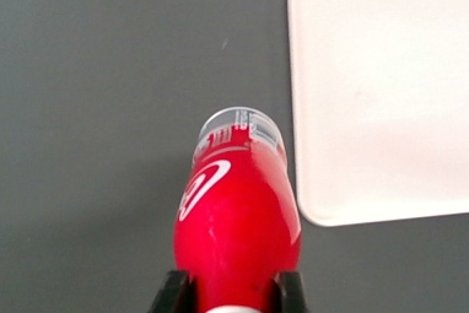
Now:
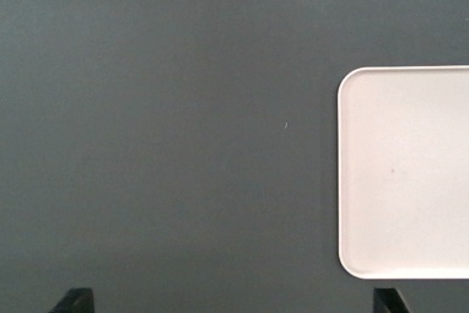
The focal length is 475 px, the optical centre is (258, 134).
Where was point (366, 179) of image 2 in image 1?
[326, 106]
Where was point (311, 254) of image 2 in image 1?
hidden
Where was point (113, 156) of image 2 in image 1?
out of view
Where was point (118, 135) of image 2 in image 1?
out of view
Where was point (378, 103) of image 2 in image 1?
[338, 10]
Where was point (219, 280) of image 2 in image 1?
[150, 243]
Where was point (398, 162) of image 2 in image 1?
[363, 83]
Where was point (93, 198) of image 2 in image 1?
out of view
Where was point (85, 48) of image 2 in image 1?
out of view
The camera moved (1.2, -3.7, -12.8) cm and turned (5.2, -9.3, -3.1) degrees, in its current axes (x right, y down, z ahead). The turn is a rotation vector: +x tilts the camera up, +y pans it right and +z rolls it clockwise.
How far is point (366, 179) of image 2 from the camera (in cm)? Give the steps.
Same point in image 1: (326, 106)
Lens distortion: small
Without the rotation = (326, 106) rotated by (-5.2, 9.3, 3.1) degrees = (408, 155)
Parallax in x = 408 − 366 = 42 px
Pixels from centre = 408 − 258 = 150 px
Depth = (focal length × move right − pixels from centre × move ahead) / parallax = (475 × 1.2 − 150 × (-12.8)) / 42 = (570 − (-1920)) / 42 = 2490 / 42 = 59.3 cm
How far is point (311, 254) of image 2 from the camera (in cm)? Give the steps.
Same point in image 1: hidden, so can't triangulate
Estimated depth ≈ 61.5 cm
